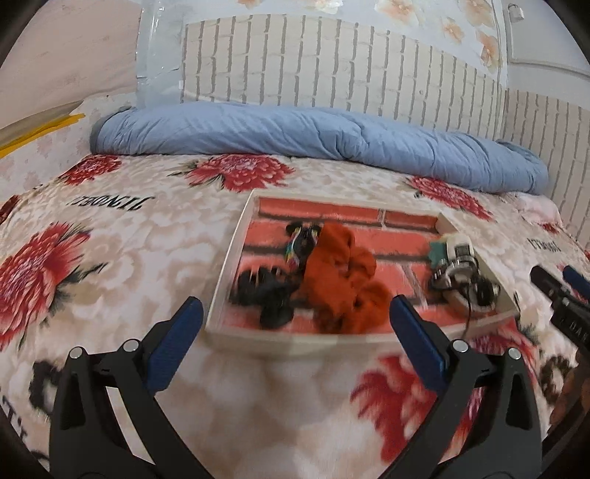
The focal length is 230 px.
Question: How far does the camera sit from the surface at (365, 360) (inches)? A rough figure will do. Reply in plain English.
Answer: Judging by eye, the surface at (365, 360) is 6 in from the camera.

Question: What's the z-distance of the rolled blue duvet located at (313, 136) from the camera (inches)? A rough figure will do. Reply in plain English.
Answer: Seen from the camera, the rolled blue duvet located at (313, 136) lies at a depth of 24 in.

